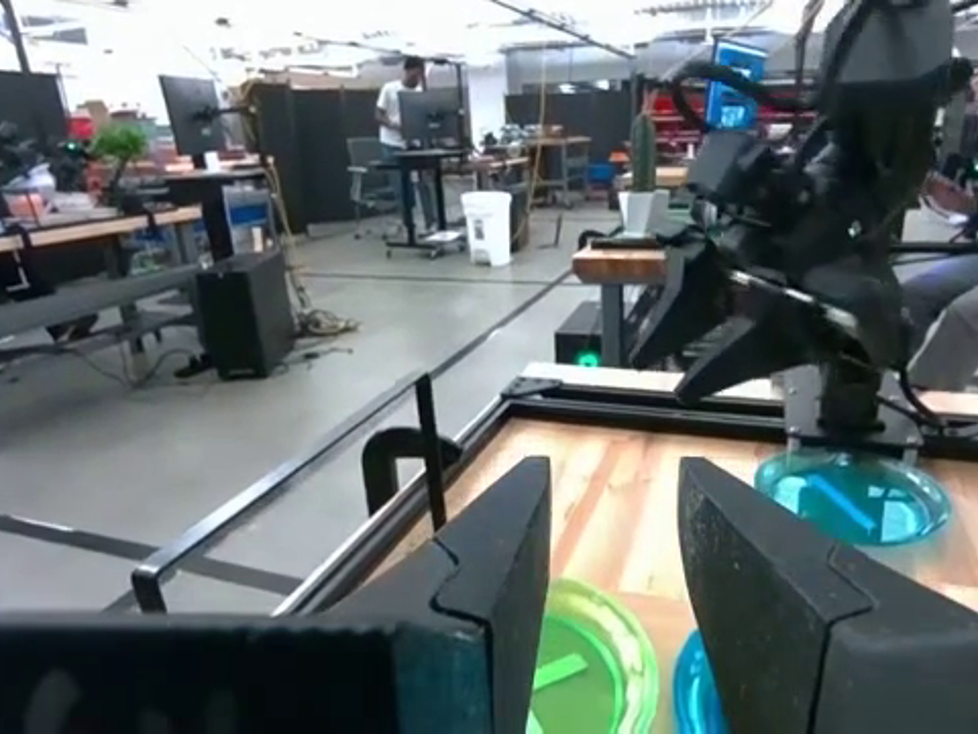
The green plate at (595, 663) is located 28 centimetres from the end effector's fingertips.
Projected onto the approach axis, the distance from the fingertips to the blue plate at (687, 696) comes to 15 centimetres.
To bring the tool in line with the blue plate at (687, 696), nudge it right.
In the end effector frame, the vertical misalignment between the approach axis and the blue plate at (687, 696) is 20 centimetres down.
